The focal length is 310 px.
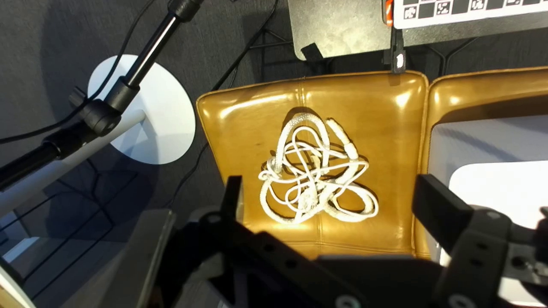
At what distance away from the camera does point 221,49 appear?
139.9cm

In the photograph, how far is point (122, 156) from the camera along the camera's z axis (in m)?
1.834

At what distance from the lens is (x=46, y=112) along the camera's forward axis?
1.793m

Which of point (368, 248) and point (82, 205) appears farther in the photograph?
point (82, 205)

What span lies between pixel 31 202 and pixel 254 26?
207.4cm

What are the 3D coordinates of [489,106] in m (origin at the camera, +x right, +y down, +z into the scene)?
(0.383, -0.085, 0.557)

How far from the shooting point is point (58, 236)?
7.632 ft

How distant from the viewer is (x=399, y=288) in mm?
83

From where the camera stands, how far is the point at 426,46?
1210 mm

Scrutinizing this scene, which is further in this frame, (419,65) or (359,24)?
(419,65)

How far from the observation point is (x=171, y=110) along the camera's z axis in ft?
5.278

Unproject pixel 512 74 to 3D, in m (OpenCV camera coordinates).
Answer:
(0.420, -0.140, 0.553)

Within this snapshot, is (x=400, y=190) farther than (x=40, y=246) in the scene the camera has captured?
No

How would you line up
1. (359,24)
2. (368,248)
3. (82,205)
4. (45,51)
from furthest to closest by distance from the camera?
(82,205), (45,51), (368,248), (359,24)

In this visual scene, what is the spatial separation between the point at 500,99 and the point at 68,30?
1.759 metres

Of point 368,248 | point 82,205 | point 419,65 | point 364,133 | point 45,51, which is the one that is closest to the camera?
point 364,133

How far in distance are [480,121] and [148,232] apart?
61.9 cm

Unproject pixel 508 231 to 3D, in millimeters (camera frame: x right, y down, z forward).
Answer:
(77, 26, 103)

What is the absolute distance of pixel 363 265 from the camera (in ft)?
0.300

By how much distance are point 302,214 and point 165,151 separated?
1223 millimetres

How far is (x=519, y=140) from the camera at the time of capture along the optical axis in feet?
1.575

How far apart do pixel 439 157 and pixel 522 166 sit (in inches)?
4.63

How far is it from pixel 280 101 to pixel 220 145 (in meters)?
0.176
